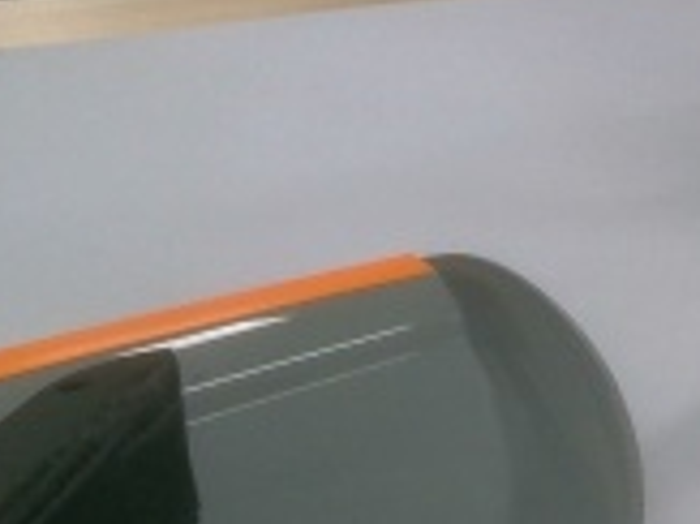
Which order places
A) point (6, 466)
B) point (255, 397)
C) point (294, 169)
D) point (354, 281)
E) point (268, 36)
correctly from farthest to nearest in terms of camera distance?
point (268, 36), point (294, 169), point (354, 281), point (255, 397), point (6, 466)

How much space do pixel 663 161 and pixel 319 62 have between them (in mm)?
142

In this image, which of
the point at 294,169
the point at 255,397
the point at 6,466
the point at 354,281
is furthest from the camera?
the point at 294,169

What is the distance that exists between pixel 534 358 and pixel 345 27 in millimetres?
229

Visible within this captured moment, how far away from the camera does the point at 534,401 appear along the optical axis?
226mm

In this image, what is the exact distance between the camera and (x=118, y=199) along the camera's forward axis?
300 millimetres

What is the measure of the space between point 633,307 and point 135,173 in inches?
6.36

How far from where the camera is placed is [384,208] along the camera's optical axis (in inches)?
11.95

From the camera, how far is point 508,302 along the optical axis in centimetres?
23.7

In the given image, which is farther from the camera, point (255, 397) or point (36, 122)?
point (36, 122)

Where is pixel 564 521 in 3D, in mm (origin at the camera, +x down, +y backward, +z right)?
(58, -201, 48)

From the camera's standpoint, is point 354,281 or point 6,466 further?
point 354,281

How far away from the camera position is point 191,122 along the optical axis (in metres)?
0.341

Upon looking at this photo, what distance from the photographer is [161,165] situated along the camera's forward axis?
12.52 inches

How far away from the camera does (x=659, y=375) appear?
0.243 m

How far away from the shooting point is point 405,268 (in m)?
0.264

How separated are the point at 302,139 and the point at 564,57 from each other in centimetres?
13.9

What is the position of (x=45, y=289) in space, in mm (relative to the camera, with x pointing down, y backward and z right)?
(8, -263, -79)

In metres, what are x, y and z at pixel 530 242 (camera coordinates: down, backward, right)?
(-0.006, -0.293, 0.058)

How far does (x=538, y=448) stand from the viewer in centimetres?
21.9

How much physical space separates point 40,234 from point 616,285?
0.168 meters

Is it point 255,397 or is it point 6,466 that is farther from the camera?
point 255,397

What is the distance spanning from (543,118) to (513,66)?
4.5 centimetres
